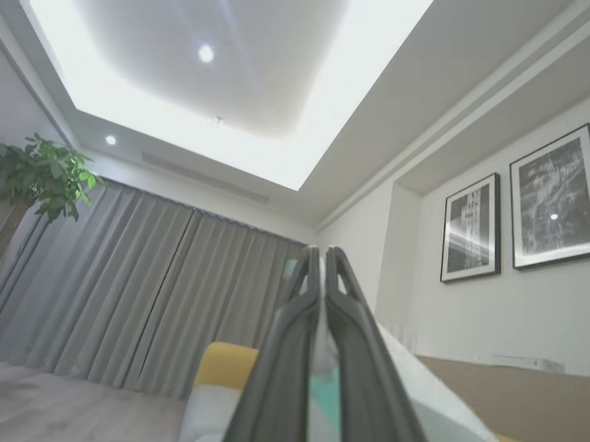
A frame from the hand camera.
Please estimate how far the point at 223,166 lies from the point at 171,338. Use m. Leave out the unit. 1.9
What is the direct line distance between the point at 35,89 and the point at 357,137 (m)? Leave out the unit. 2.6
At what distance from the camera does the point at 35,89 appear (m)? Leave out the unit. 2.6
